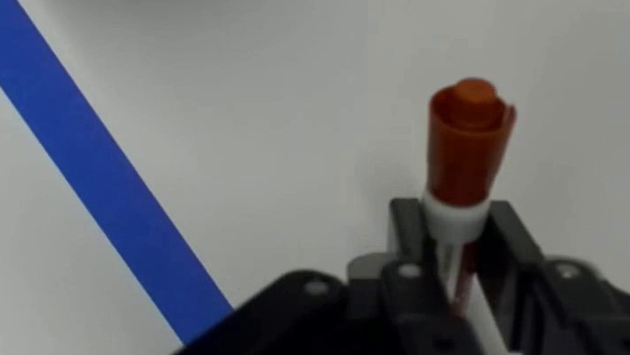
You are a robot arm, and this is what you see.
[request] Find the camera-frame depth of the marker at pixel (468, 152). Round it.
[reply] 14 centimetres.
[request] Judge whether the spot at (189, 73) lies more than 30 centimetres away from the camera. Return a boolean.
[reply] False
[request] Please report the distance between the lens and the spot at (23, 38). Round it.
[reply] 23 centimetres.
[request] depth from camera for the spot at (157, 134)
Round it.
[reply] 23 centimetres.
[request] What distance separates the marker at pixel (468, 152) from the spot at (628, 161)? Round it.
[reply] 11 centimetres.
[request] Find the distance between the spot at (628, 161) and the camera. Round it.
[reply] 22 centimetres.
